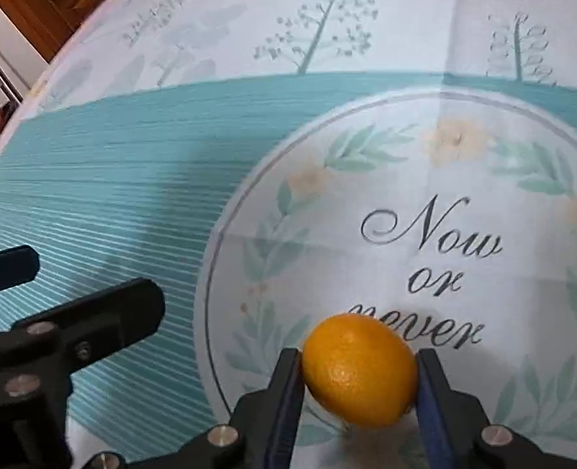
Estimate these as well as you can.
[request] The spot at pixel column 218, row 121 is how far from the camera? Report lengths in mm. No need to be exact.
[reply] 238
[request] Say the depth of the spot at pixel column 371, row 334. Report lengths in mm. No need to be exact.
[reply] 106
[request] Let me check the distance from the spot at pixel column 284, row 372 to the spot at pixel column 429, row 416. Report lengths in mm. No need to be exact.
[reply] 40
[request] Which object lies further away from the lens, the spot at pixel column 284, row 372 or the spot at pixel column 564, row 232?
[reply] spot at pixel column 564, row 232
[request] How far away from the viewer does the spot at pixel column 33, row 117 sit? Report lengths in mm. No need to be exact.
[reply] 395
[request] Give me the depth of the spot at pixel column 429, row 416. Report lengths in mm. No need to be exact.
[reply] 87
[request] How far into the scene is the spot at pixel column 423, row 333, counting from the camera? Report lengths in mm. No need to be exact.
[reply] 137
